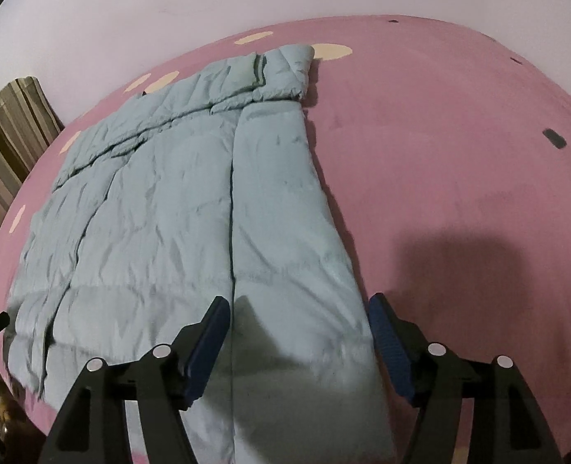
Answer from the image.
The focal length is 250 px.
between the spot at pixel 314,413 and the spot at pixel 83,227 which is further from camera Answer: spot at pixel 83,227
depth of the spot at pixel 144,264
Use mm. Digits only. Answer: 152
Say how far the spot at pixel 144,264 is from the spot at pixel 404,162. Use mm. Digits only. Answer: 205
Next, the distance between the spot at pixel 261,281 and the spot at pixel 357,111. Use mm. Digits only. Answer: 197
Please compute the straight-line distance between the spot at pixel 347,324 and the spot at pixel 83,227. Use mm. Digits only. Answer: 260
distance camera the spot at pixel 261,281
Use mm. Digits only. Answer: 133
